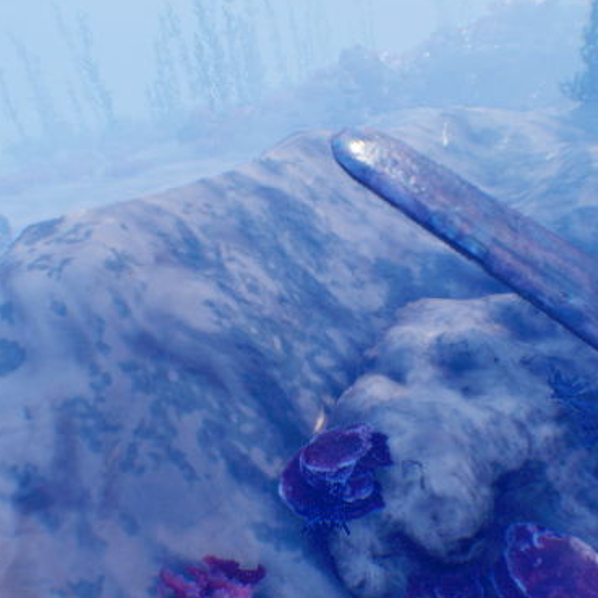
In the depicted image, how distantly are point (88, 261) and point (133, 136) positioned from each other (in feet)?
97.5

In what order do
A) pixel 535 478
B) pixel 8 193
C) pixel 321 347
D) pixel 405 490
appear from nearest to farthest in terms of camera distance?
pixel 405 490 < pixel 535 478 < pixel 321 347 < pixel 8 193

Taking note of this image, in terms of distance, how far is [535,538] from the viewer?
5.07 meters

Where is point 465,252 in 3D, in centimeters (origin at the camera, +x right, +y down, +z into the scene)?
(193, -54, 593)

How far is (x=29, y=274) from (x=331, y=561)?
4.84 m

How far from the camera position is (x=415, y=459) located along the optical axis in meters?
5.44

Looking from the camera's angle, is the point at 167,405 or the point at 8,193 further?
the point at 8,193

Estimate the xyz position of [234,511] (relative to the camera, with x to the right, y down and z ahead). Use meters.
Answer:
(-0.71, 2.37, 5.77)

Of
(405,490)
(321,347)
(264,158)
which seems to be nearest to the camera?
(405,490)

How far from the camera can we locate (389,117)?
66.1 feet

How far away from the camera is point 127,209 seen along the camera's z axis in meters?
7.21

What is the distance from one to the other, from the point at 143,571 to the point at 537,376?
513 centimetres

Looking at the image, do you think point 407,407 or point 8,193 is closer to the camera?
point 407,407

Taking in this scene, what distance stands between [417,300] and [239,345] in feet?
10.5

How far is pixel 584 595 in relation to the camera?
4.51 metres

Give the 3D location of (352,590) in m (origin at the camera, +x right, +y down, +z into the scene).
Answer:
(0.56, 3.05, 5.37)

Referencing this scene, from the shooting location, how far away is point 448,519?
5022mm

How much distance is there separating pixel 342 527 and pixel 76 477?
2.87m

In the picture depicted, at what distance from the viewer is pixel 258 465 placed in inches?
242

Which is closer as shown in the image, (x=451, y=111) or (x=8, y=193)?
(x=451, y=111)

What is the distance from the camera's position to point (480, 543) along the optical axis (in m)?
5.24

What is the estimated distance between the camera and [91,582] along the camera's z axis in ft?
16.5

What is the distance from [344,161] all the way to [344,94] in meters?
18.9
